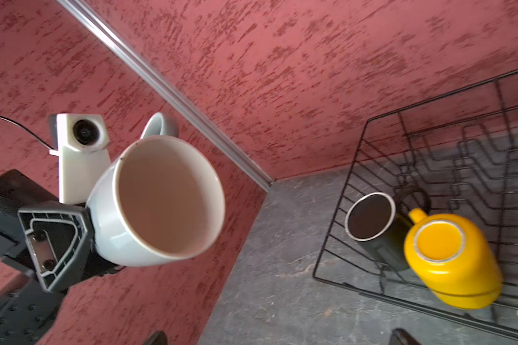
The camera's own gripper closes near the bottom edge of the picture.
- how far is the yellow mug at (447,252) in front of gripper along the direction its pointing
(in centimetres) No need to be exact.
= 16
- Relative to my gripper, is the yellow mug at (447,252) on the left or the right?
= right
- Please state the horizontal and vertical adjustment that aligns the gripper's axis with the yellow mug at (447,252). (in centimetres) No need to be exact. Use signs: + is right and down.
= [19, 8]
